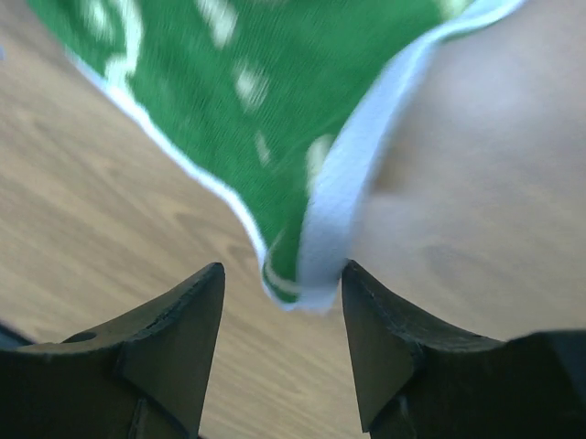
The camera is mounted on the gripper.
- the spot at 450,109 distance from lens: 0.16 m
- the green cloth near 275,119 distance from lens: 0.17 m
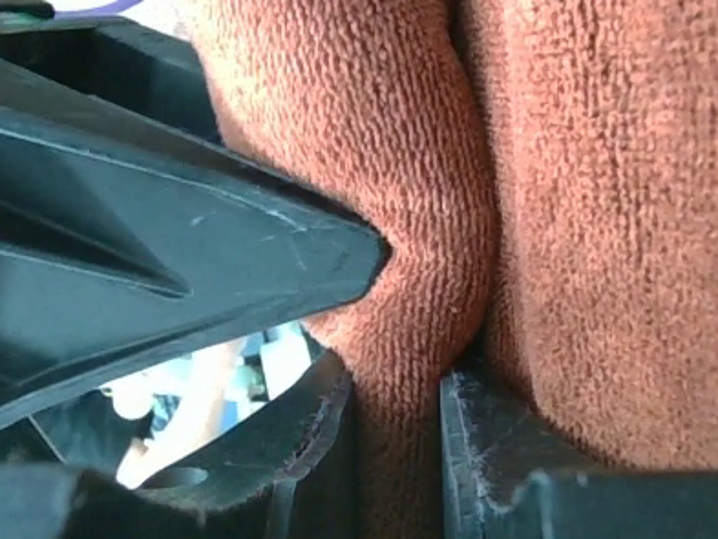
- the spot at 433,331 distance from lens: 0.11 m
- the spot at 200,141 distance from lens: 0.12 m
